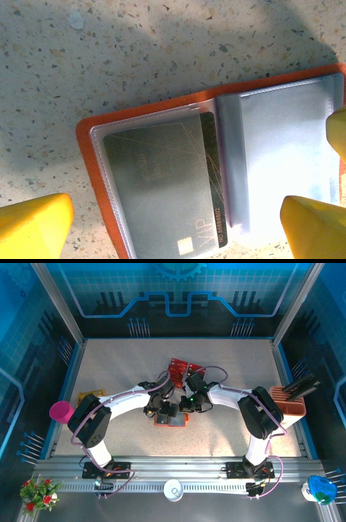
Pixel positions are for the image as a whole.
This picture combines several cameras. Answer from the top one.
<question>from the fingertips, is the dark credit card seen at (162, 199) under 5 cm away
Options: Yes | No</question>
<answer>Yes</answer>
